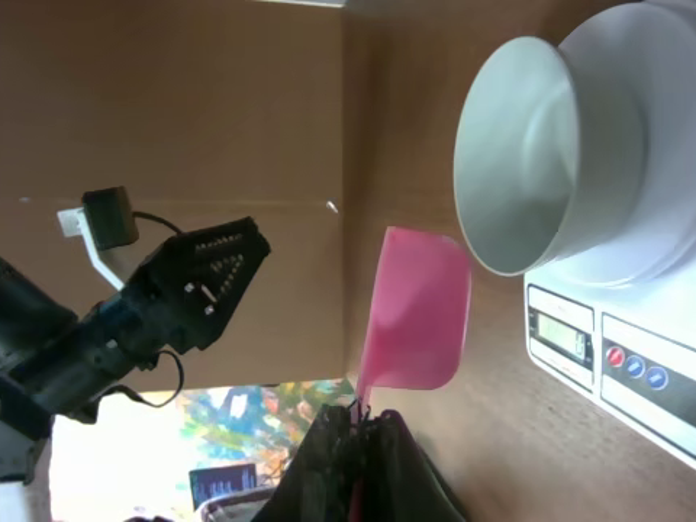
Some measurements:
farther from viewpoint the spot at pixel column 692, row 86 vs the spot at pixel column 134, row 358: the spot at pixel column 134, row 358
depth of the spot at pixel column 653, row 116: 203 millimetres
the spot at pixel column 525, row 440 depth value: 381 millimetres
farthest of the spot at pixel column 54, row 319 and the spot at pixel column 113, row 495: the spot at pixel column 113, row 495
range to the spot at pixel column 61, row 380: 352 millimetres
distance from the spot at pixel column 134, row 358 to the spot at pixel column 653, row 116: 365 millimetres
